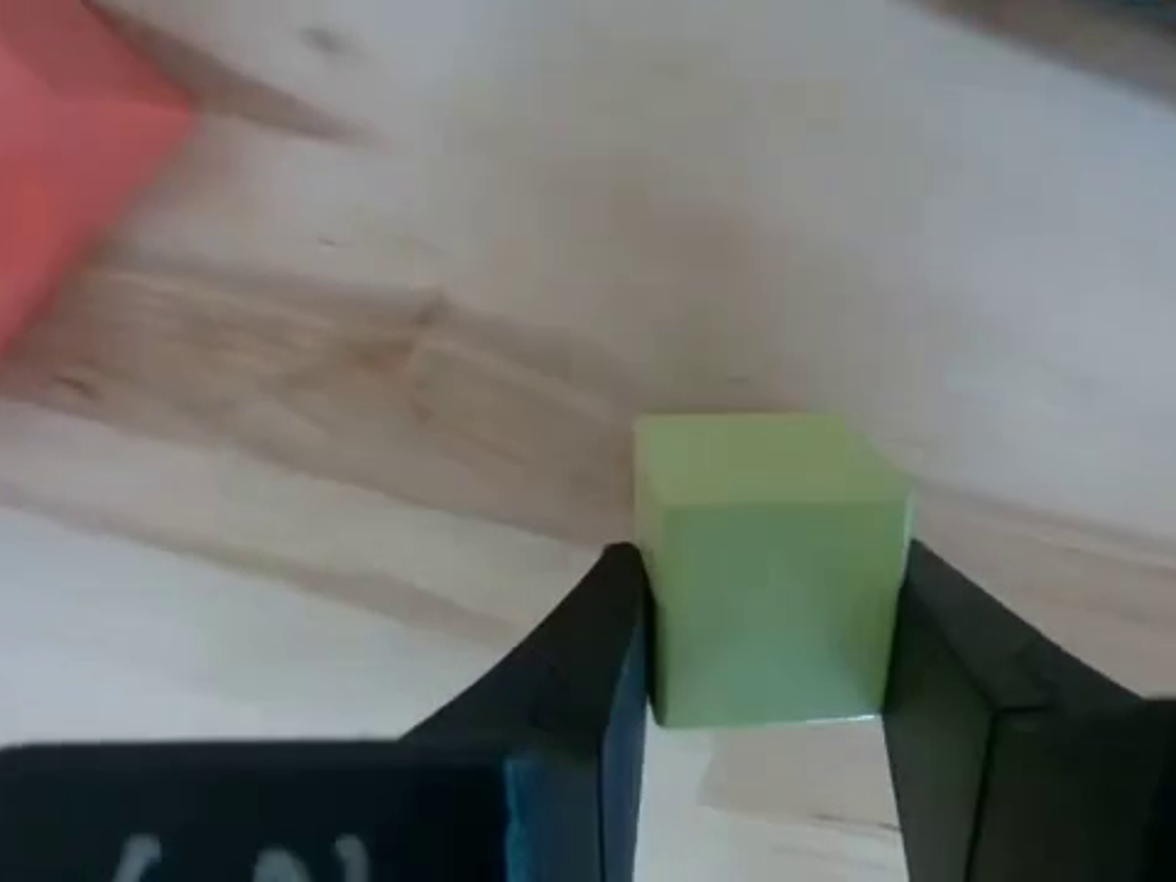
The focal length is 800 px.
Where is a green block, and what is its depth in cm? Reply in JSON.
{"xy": [772, 501], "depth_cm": 8.4}
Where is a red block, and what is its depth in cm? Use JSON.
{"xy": [25, 121], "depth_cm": 9.6}
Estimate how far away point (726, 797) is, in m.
0.141
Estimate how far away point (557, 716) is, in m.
0.062
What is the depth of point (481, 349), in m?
0.112
